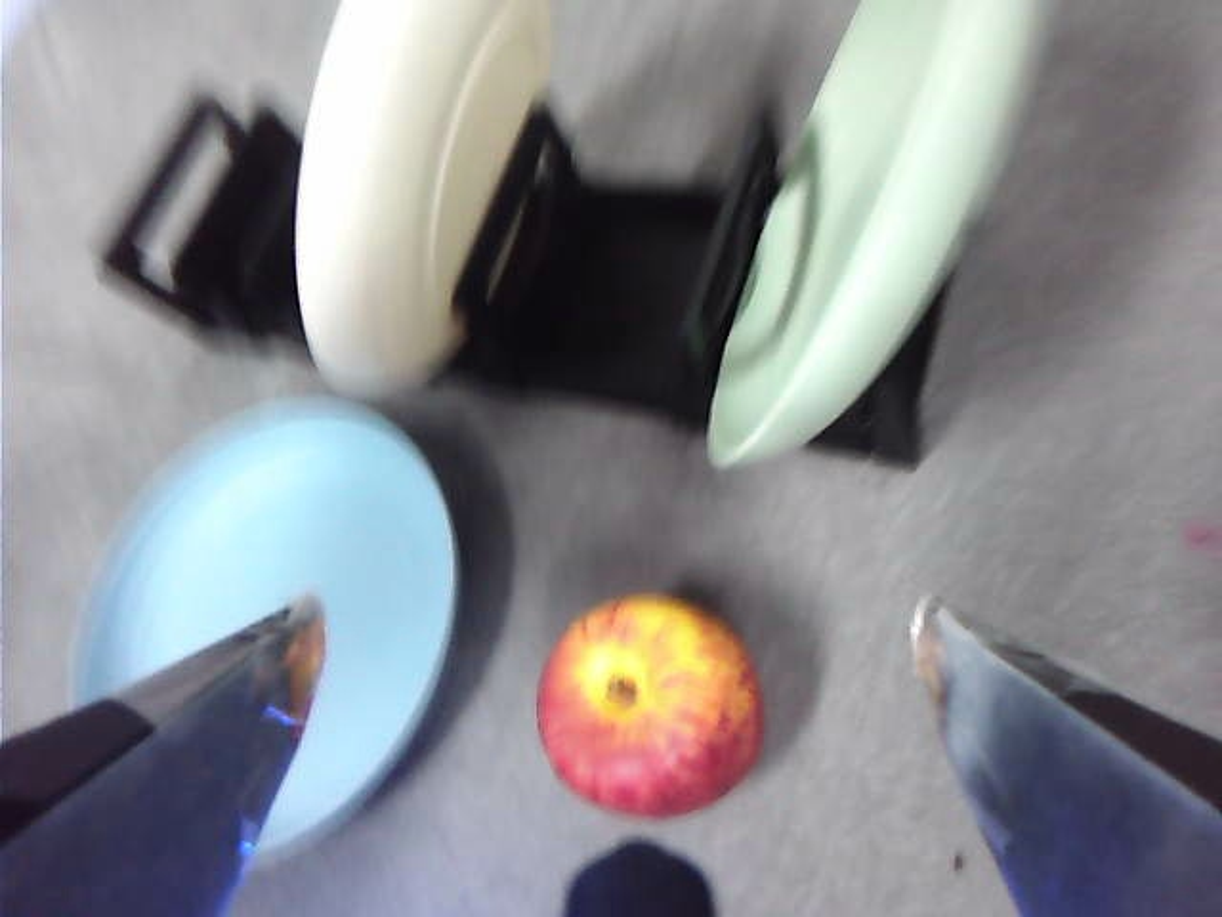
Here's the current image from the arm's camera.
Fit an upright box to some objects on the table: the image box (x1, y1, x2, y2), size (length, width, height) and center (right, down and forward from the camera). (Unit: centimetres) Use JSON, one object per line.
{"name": "red apple", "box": [538, 596, 762, 818], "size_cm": [6.6, 6.4, 6.4], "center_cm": [1.9, 8.6, 29.3]}

